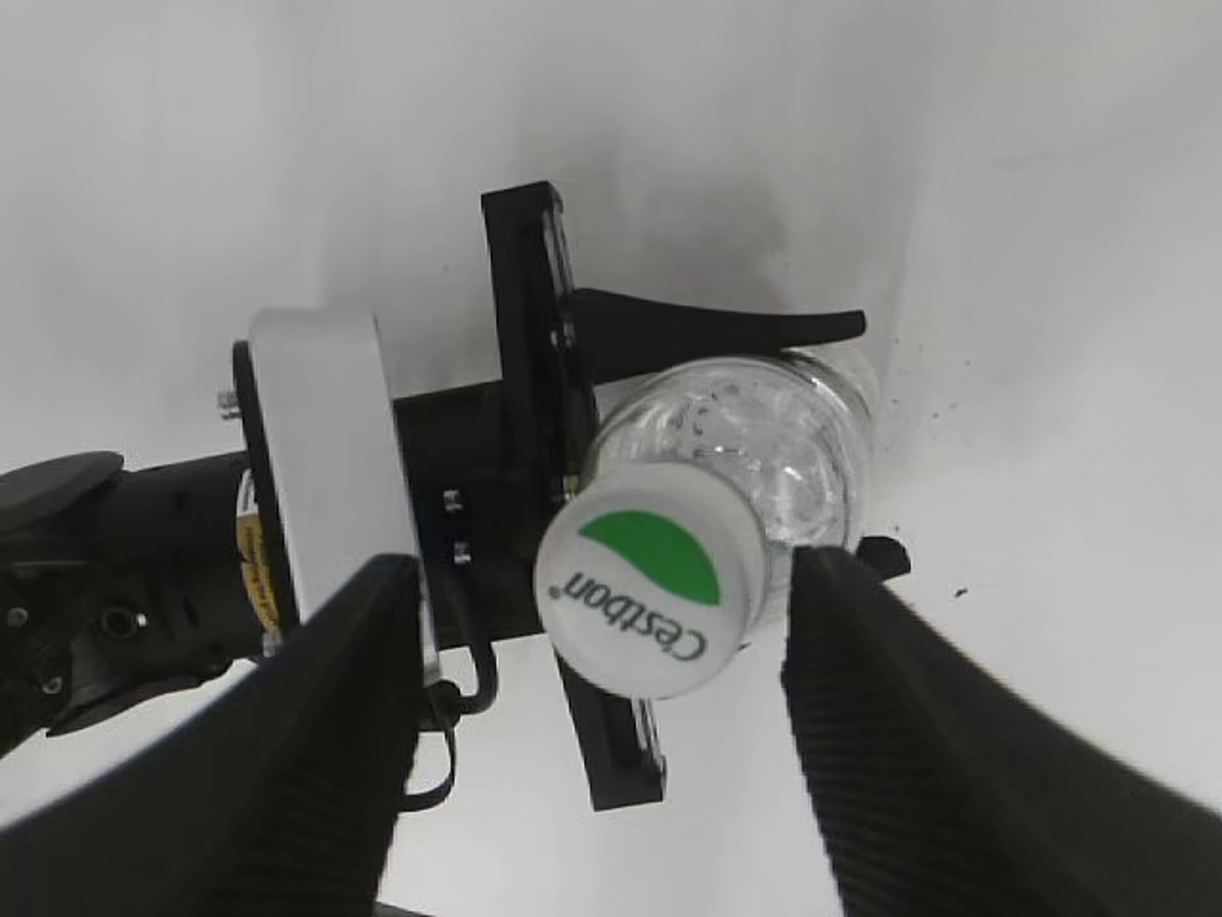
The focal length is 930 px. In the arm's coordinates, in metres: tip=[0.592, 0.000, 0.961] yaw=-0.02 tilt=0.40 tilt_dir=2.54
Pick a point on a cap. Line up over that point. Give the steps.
Cap: at (659, 598)
Going straight down, the gripper lands at: (614, 610)
Offset right in the image ≈ 0.006 m
Offset up in the image ≈ 0.002 m
Image right, in the arm's axes = (cos(yaw), sin(yaw)) = (cos(-0.02), sin(-0.02)) = (1.000, -0.020)
Image up, in the arm's axes = (-sin(yaw), cos(yaw)) = (0.020, 1.000)
Move = offset right × image right + offset up × image up = 0.006 × (1.000, -0.020) + 0.002 × (0.020, 1.000) = (0.006, 0.002) m
Goal = tip + move = (0.592, 0.000) + (0.006, 0.002) = (0.598, 0.002) m
Distance to move = √(0.006² + 0.002²) = 0.006 m
Already lined up (within 0.02 m)? 0.006 < 0.02, so yes
